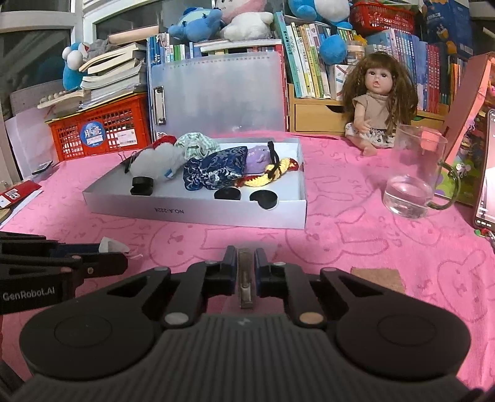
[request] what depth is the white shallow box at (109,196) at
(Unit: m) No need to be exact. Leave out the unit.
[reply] 0.26
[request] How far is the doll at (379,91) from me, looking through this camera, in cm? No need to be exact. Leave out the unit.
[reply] 41
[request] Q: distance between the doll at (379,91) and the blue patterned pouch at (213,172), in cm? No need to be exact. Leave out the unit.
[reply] 41
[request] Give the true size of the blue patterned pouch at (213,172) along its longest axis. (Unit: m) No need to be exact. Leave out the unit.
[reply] 0.09
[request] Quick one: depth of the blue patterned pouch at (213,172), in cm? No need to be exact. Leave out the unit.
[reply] 30
